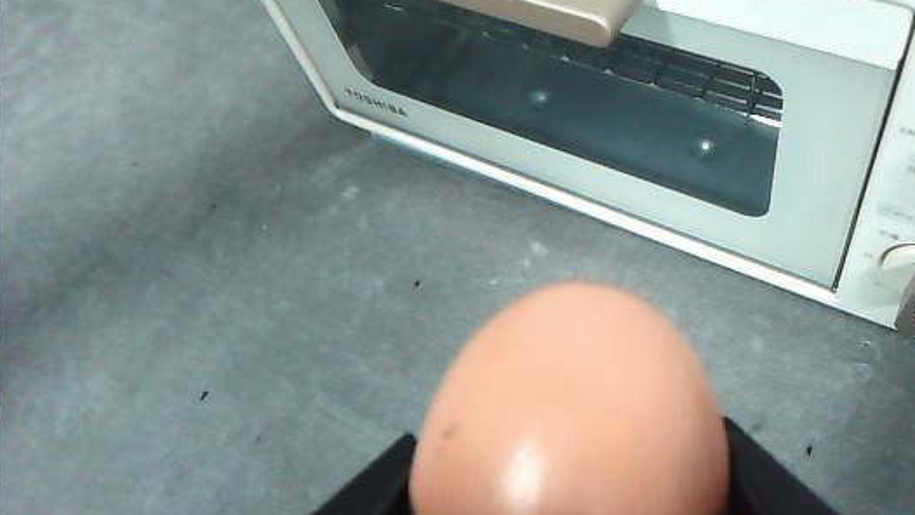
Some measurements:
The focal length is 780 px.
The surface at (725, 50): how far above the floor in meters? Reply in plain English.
Its height is 0.162 m.
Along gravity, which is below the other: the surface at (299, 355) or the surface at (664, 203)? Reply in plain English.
It's the surface at (299, 355).
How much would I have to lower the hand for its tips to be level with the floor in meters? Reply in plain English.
The tips are 0.234 m up.
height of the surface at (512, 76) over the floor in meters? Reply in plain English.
Its height is 0.020 m.
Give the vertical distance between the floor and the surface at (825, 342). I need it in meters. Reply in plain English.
Its height is 0.000 m.
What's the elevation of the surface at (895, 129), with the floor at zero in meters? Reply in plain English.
It's 0.150 m up.
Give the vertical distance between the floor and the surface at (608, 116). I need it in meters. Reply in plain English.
Its height is 0.020 m.
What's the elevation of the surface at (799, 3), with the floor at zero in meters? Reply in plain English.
It's 0.190 m up.
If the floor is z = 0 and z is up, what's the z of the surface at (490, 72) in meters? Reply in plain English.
It's 0.021 m up.
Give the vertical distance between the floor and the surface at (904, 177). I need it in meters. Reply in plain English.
It's 0.129 m up.
